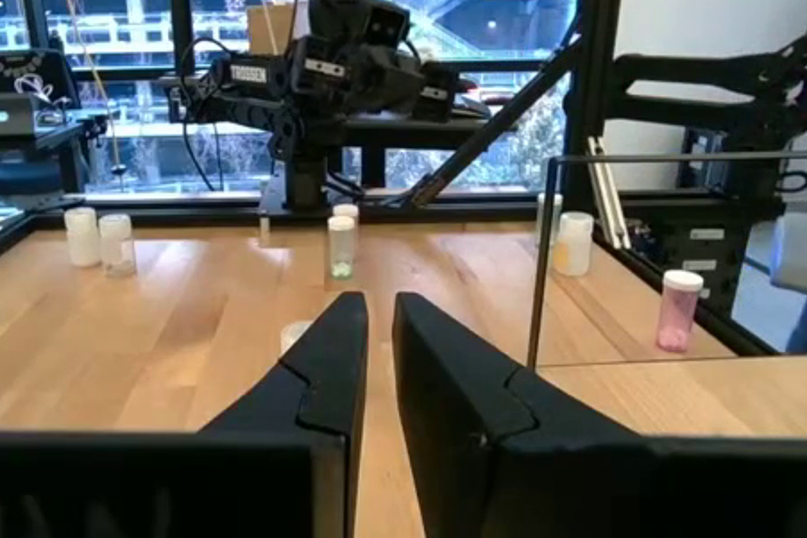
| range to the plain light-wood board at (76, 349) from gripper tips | 44.7 centimeters |
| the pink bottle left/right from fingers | Right 26.6 centimeters |
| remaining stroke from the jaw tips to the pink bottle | 31.2 centimeters |
